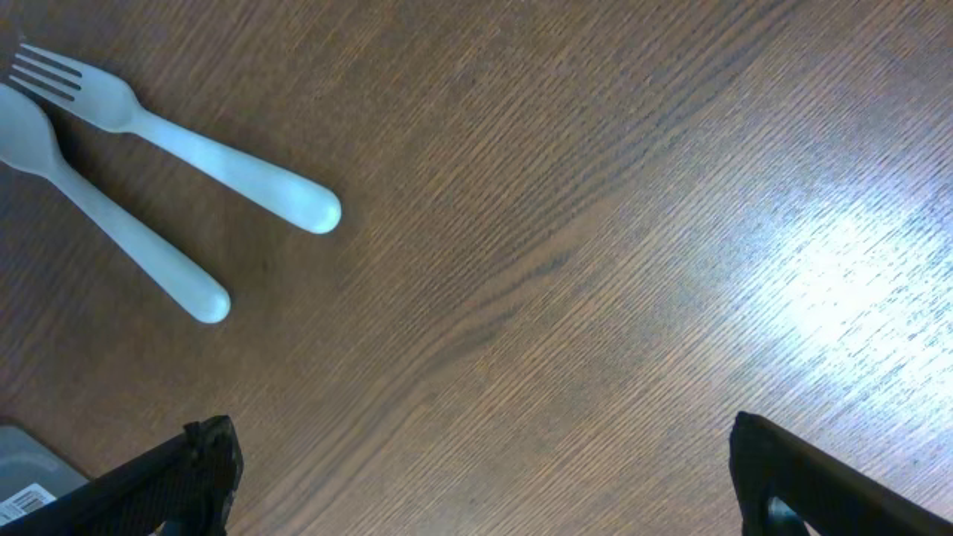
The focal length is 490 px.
> Suppose a hand presses on the camera-view right side of the fork at x=100, y=101 and shoves it sideways; will the fork at x=100, y=101 go away from the gripper or toward the gripper?
away from the gripper
> After mirroring the image top-to-bottom, is the pale plastic spoon at x=32, y=155 on the right or left side?
left
> To centre the fork at x=100, y=101, which direction would be productive to pan, right or left?
left
